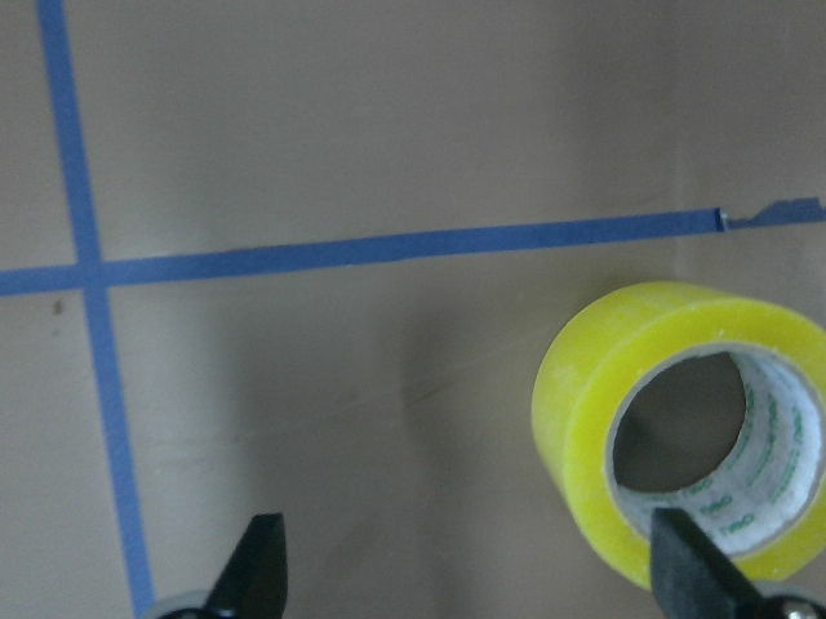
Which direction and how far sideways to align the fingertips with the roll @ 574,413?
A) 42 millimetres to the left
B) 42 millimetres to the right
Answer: B)
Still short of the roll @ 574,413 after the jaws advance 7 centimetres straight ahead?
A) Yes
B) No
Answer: B)
